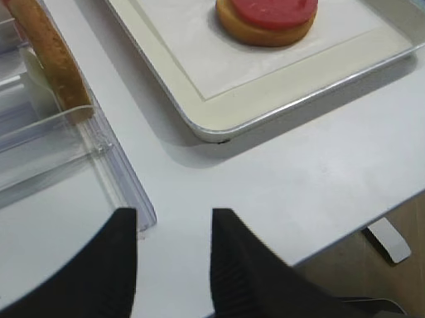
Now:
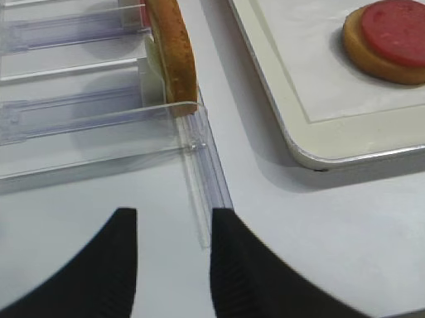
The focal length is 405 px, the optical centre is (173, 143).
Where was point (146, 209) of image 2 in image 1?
[65, 223]
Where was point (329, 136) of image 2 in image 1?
[224, 108]
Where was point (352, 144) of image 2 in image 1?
[246, 111]
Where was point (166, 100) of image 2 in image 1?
[60, 110]
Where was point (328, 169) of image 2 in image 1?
[229, 139]
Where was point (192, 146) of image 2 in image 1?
[99, 149]
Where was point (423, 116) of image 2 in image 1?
[301, 71]
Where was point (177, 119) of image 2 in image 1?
[78, 126]
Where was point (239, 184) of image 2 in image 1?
[152, 174]
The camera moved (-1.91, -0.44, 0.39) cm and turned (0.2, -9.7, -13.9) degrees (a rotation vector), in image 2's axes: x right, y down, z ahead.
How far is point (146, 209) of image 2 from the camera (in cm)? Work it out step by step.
Same point in image 1: (65, 223)
Lens distortion: small
Corrected for the turn = (65, 223) rotated by (-0.2, 9.7, 13.9) degrees = (120, 203)
Shift in x = 120 − 146 = -26 px
Pixels from centre = 120 − 173 = -53 px
Depth = (focal length × move right − pixels from centre × move ahead) / shift = (405 × (-1.91) − (-53) × 0.39) / (-26) = (-773.55 − (-20.67)) / (-26) = -752.88 / (-26) = 29.0 cm
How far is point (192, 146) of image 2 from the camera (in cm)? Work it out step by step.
Same point in image 1: (99, 149)
Lens distortion: small
Corrected for the turn = (99, 149) rotated by (-0.2, 9.7, 13.9) degrees = (168, 141)
Shift in x = 168 − 192 = -24 px
Pixels from centre = 168 − 173 = -5 px
Depth = (focal length × move right − pixels from centre × move ahead) / shift = (405 × (-1.91) − (-5) × 0.39) / (-24) = (-773.55 − (-1.95)) / (-24) = -771.6 / (-24) = 32.1 cm
